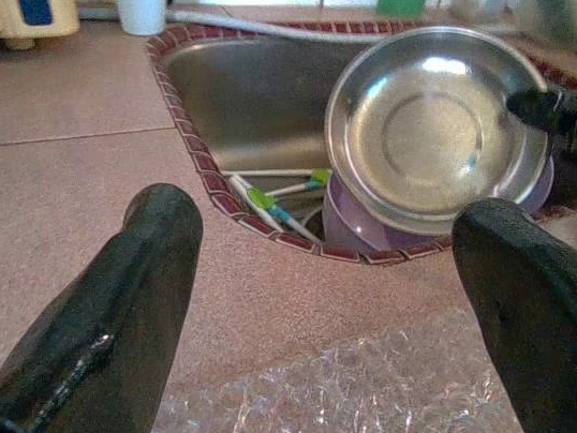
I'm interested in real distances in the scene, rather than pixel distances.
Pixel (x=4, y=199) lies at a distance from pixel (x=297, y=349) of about 15 centimetres.
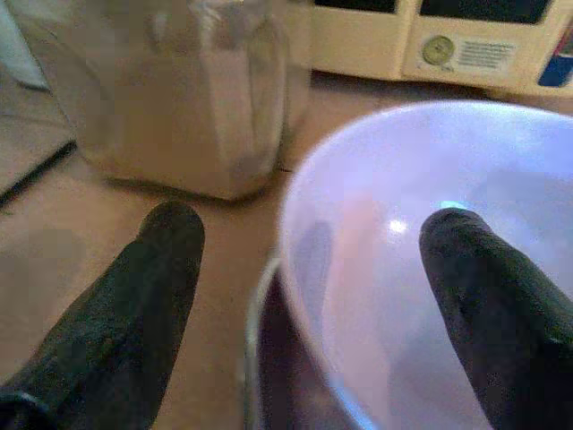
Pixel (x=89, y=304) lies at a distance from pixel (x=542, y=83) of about 28 centimetres.
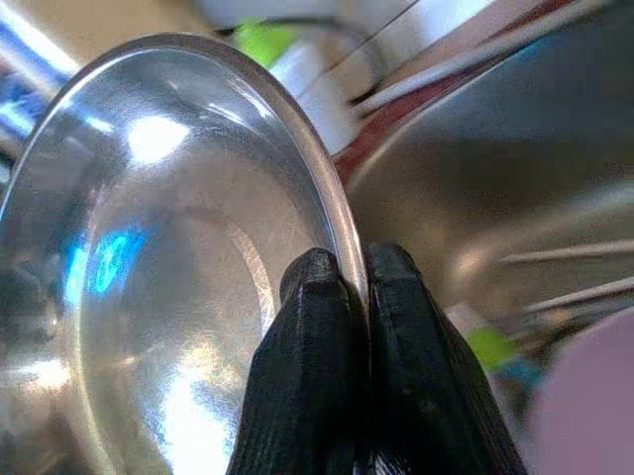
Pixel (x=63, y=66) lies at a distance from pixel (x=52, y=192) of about 13 centimetres.
